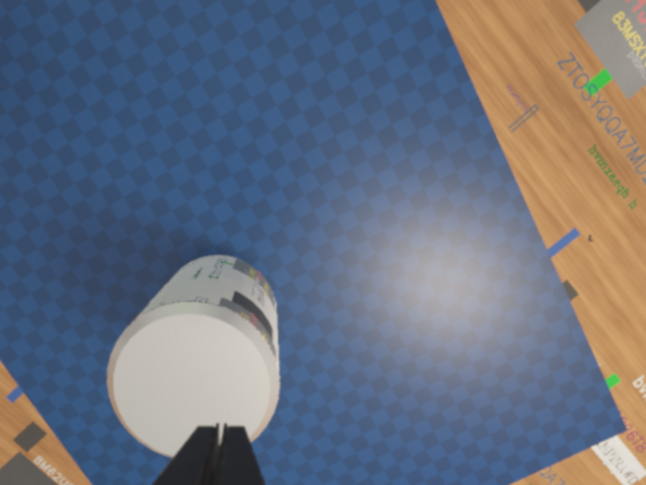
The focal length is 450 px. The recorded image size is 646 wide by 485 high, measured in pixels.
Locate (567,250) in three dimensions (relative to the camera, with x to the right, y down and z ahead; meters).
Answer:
(0.153, 0.006, 0.309)

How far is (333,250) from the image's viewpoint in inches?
11.42

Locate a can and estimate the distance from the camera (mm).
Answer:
[199, 356], 177 mm

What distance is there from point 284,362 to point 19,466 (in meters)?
0.207

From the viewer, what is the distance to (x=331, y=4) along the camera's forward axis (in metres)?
0.267

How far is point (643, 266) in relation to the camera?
0.317 m

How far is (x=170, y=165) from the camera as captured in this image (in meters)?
0.269

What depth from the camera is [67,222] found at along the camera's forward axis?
0.266 m

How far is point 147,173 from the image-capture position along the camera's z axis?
26.8 centimetres

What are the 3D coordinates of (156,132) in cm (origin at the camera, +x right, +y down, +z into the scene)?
(-10.3, -6.6, 26.5)

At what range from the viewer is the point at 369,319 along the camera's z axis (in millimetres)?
301

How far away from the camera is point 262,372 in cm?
18.2
